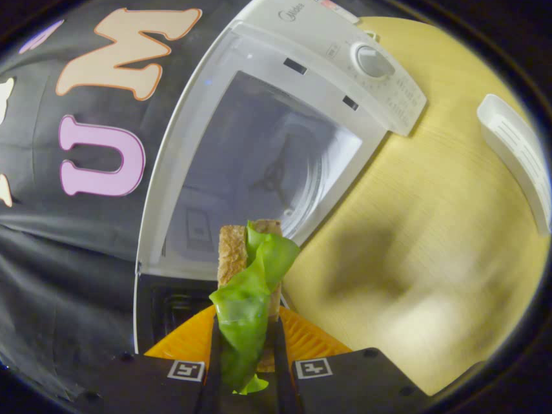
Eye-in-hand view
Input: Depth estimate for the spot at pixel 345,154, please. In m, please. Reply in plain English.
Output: The camera depth at the spot at pixel 345,154 is 0.264m.
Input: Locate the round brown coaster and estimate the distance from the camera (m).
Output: No round brown coaster in view, so I can't say.
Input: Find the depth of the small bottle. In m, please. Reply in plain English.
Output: I'd need a view that shows the small bottle, and this one doesn't.
